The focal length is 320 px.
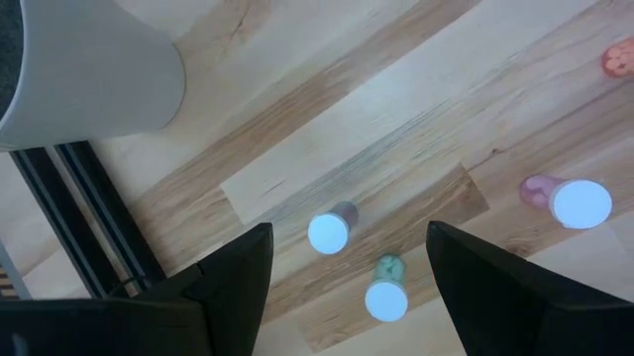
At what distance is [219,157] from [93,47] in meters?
0.124

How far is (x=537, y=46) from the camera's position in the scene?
0.219 meters

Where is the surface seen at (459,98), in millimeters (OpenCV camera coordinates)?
(102, -61, 235)

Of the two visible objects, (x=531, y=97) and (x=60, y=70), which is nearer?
(x=60, y=70)

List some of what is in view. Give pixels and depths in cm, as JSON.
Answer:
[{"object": "white pot", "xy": [89, 68], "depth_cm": 19.3}]

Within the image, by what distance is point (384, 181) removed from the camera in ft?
0.837

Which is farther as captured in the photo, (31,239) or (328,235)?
(31,239)

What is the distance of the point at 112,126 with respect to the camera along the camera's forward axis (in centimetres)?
23.8

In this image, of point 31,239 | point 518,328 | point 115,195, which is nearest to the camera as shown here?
point 518,328

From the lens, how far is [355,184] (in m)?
0.261

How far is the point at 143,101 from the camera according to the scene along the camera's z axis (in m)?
0.248

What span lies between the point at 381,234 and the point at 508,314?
194mm

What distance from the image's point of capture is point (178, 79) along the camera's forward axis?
0.282 metres

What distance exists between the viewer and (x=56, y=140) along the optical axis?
0.211m

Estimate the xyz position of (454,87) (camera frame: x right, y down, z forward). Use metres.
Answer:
(0.099, -0.069, 0.235)

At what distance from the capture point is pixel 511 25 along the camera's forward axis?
8.70 inches

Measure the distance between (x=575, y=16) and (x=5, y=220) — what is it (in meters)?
0.580

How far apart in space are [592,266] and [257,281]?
25.2 cm
